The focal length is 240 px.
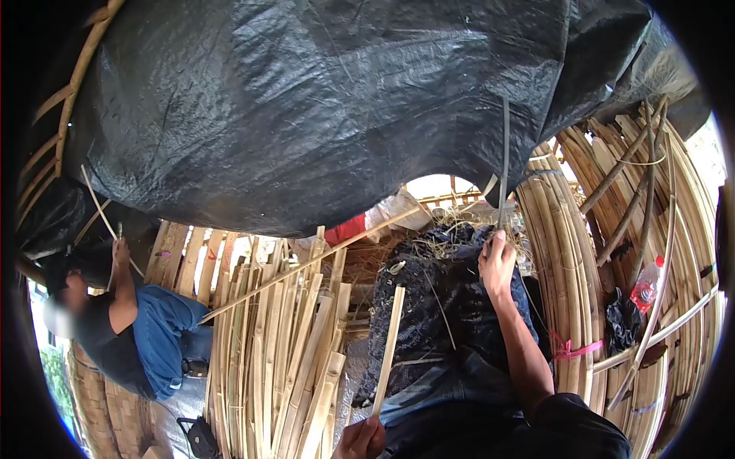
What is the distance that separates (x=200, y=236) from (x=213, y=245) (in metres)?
0.098

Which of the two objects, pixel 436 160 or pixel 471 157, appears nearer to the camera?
pixel 471 157

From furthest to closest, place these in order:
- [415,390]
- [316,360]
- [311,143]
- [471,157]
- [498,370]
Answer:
[471,157] > [316,360] > [311,143] > [415,390] > [498,370]

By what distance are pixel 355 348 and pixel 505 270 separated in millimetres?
445

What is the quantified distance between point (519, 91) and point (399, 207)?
0.774 m

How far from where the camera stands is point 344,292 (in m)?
0.656

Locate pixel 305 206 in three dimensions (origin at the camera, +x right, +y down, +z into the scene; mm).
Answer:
(-211, -96, 707)

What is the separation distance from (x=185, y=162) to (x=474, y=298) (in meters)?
0.858

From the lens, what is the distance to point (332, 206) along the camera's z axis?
2.450 feet

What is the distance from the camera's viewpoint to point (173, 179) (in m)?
0.513

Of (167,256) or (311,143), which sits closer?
(311,143)

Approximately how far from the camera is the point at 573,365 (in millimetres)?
336

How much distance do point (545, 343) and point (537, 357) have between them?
17.4cm

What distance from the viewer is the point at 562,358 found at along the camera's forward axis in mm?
377

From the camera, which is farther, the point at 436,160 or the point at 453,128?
the point at 436,160

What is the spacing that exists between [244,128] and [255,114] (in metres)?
0.042

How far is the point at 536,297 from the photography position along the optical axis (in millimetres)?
505

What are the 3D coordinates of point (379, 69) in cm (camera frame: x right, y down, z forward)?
(1.2, -35.4, 40.4)

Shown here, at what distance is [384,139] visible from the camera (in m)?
0.554

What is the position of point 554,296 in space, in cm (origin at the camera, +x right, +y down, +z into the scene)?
(45.6, 15.0, 45.1)

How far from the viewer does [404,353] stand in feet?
1.538

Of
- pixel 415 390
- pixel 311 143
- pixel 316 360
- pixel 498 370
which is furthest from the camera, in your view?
pixel 316 360

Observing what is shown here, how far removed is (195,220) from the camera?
2.370 ft
